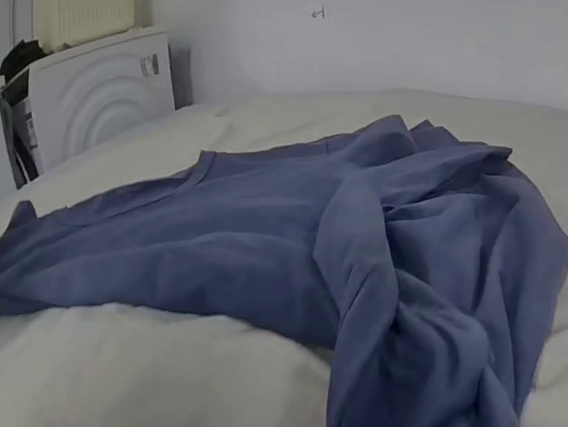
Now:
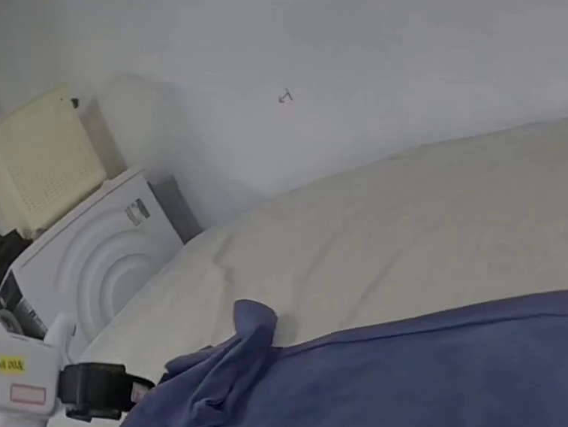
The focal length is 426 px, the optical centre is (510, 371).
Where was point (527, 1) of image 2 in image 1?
[543, 6]
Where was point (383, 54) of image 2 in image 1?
[413, 7]
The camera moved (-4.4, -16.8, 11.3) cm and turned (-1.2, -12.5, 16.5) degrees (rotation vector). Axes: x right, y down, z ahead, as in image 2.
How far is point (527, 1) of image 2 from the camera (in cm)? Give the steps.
In image 1: (543, 6)
Lens distortion: too large to triangulate
Estimated depth: about 64.8 cm
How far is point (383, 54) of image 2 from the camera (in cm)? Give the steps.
In image 1: (413, 7)
Lens distortion: too large to triangulate
Estimated depth: about 77.0 cm
